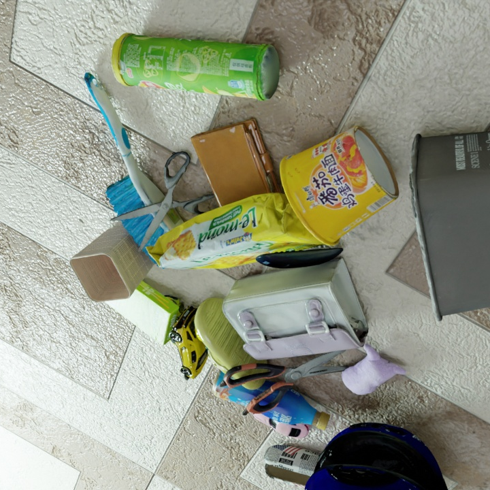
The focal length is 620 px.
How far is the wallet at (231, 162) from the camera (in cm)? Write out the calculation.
Edge pixels: (223, 126), (247, 197)
True size across the line of sight ≈ 11.0 cm
Size in pixels = √((247 - 223)² + (197 - 126)²) = 75 px
Depth = focal length · true size / size in pixels = 620 · 11.0 / 75 = 90.9 cm
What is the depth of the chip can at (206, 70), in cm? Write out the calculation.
Edge pixels: (112, 60), (279, 73)
True size across the line of sight ≈ 22.4 cm
Size in pixels = √((279 - 112)² + (73 - 60)²) = 168 px
Depth = focal length · true size / size in pixels = 620 · 22.4 / 168 = 82.7 cm
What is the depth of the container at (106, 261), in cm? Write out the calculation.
Edge pixels: (88, 296), (144, 252)
True size across the line of sight ≈ 11.9 cm
Size in pixels = √((144 - 88)² + (296 - 252)²) = 71 px
Depth = focal length · true size / size in pixels = 620 · 11.9 / 71 = 103.9 cm
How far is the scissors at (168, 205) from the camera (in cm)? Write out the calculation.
Edge pixels: (113, 220), (187, 153)
True size across the line of sight ≈ 15.5 cm
Size in pixels = √((187 - 113)² + (220 - 153)²) = 100 px
Depth = focal length · true size / size in pixels = 620 · 15.5 / 100 = 96.1 cm
